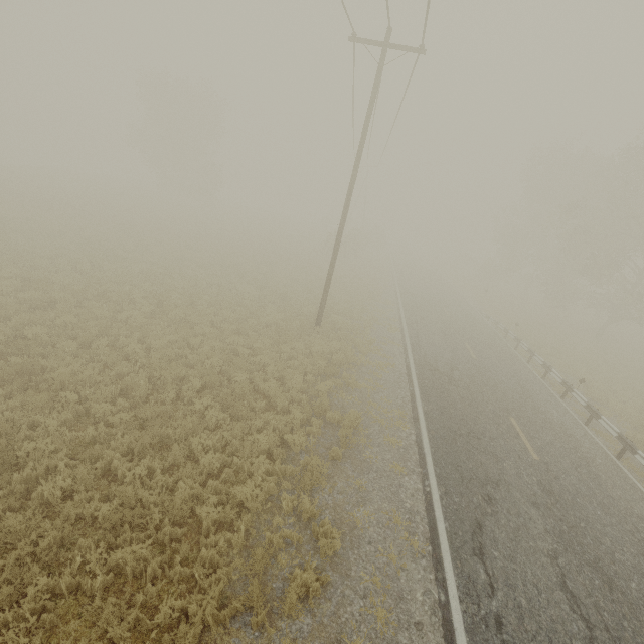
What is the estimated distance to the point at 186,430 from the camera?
26.3 feet

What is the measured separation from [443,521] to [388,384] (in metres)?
5.88

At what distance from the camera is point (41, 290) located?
39.8 feet

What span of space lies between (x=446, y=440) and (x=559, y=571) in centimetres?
383

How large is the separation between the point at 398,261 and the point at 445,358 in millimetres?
31338

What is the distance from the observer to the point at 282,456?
27.2ft

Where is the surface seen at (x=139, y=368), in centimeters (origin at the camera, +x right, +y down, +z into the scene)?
(-584, 150, 1029)

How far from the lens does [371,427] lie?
10.1 metres

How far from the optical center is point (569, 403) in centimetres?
1553

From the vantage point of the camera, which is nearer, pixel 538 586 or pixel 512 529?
pixel 538 586

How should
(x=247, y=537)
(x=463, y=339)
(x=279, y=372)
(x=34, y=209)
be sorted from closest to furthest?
1. (x=247, y=537)
2. (x=279, y=372)
3. (x=463, y=339)
4. (x=34, y=209)

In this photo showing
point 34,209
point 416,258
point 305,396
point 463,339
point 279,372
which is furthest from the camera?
point 416,258

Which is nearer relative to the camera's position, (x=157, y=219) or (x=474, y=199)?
(x=157, y=219)

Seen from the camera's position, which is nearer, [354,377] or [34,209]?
[354,377]

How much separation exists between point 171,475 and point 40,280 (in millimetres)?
10861

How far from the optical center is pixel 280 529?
647 cm

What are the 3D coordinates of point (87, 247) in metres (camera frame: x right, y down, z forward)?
(-13.43, -4.29, 18.41)

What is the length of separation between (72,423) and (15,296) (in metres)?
7.71

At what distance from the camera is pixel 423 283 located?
111 ft

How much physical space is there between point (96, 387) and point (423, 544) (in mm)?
8853

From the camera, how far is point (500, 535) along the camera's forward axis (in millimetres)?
7301

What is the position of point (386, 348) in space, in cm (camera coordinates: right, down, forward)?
(326, 134, 1619)
